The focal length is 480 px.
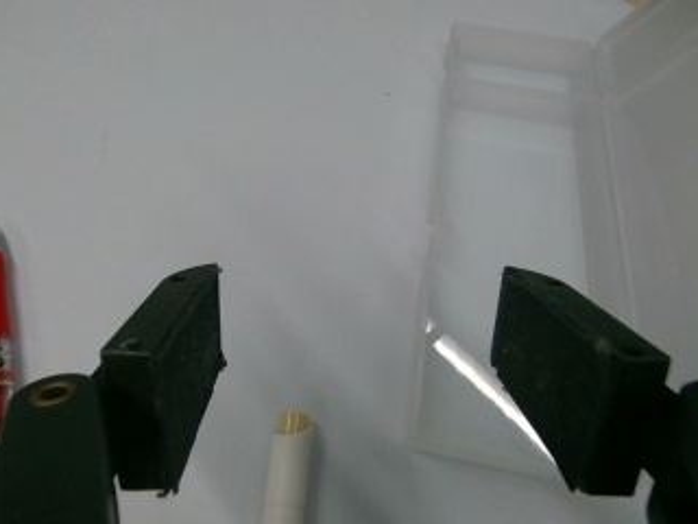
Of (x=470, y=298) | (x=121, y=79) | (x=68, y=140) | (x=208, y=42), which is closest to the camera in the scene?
(x=470, y=298)

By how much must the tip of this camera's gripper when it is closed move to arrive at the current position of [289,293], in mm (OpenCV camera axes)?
(-24, 6, 75)

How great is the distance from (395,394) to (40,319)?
5.39 inches

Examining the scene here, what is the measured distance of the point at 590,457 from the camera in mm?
74

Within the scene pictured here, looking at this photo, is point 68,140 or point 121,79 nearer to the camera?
point 68,140

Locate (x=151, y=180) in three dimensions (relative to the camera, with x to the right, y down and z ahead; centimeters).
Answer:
(-9.0, -3.7, 20.9)

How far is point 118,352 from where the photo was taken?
64mm

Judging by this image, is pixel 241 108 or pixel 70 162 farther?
pixel 241 108

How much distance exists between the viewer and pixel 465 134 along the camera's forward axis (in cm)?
24.0

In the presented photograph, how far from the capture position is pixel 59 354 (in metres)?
0.166

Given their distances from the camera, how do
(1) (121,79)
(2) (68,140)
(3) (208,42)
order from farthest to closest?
(3) (208,42) > (1) (121,79) > (2) (68,140)

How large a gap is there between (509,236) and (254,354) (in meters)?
0.120

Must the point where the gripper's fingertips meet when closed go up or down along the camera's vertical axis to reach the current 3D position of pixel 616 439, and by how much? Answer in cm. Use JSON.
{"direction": "down", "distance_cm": 2.0}

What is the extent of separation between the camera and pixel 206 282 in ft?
0.294

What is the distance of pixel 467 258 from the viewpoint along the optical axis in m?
0.204

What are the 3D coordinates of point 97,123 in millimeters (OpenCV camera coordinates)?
(-124, -68, 223)

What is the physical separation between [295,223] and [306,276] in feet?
0.085

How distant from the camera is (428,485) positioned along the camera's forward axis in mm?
159

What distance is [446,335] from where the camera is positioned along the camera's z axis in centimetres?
18.6

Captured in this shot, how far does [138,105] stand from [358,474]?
0.654 ft

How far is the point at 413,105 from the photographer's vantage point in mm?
247

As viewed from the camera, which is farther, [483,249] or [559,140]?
[559,140]

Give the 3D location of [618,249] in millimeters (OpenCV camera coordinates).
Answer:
(116, -5, 214)

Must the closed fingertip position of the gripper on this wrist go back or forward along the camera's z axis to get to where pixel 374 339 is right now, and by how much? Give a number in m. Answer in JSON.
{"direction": "forward", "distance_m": 0.069}

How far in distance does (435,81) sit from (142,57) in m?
0.159

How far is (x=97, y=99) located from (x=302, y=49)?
0.113 meters

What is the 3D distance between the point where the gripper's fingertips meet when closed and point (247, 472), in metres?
0.083
